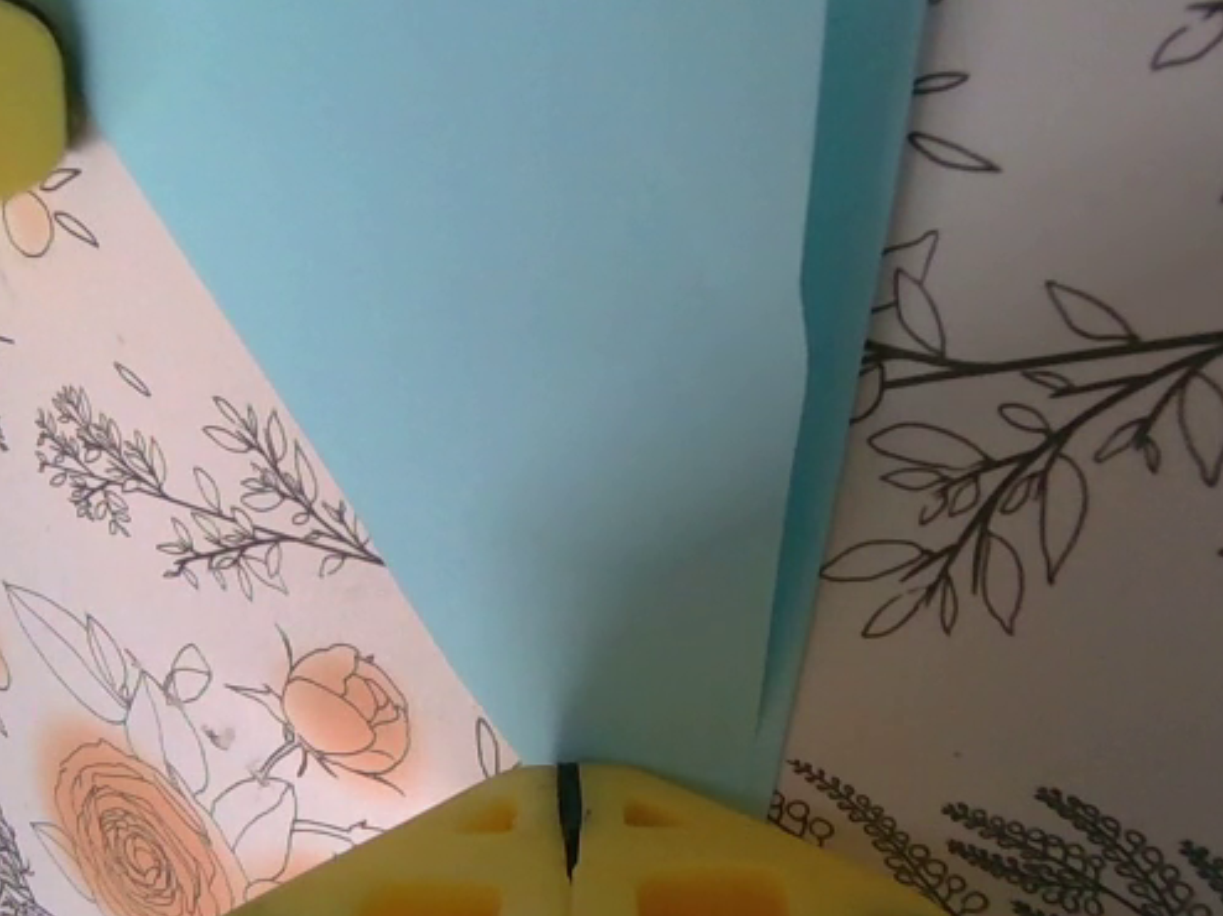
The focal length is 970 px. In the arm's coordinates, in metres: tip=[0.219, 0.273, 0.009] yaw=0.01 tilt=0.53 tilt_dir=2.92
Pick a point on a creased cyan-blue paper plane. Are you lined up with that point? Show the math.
Creased cyan-blue paper plane: pixel (516, 139)
Spot straight below the gripper: (579, 805)
Error right in the image: about -0.004 m
Error up in the image: about 0.063 m
Image right, in the arm's axes = (cos(yaw), sin(yaw)) = (cos(0.01), sin(0.01)) = (1.000, 0.010)
Image up, in the arm's axes = (-sin(yaw), cos(yaw)) = (-0.010, 1.000)
Move = error right * image right + error up * image up = -0.004 * (1.000, 0.010) + 0.063 * (-0.010, 1.000) = (-0.005, 0.063) m
Goal = tip + move = (0.219, 0.273) + (-0.005, 0.063) = (0.214, 0.336) m
Distance to move = sqrt((-0.005)^2 + 0.063^2) = 0.063 m
Lined up (within 0.02 m)? 0.063 >= 0.02, so no
